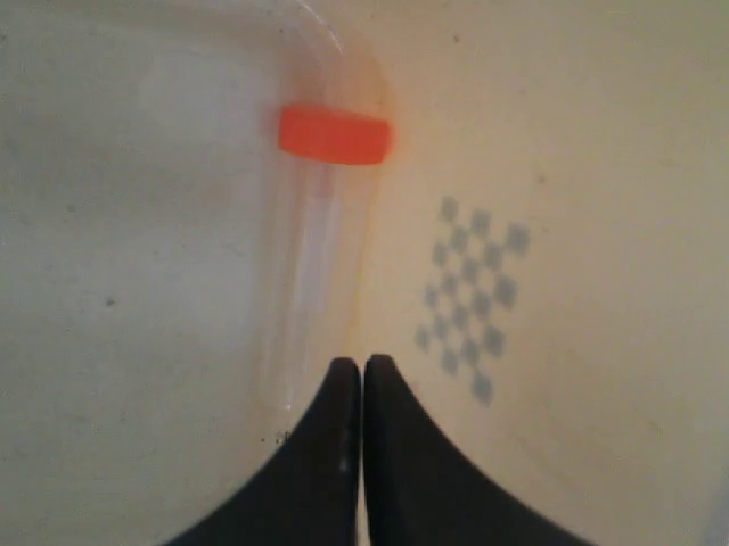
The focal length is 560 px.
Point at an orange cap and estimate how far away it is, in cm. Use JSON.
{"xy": [335, 133], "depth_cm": 16.9}
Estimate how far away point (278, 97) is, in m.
0.18
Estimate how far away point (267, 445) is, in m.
0.21
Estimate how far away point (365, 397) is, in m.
0.10
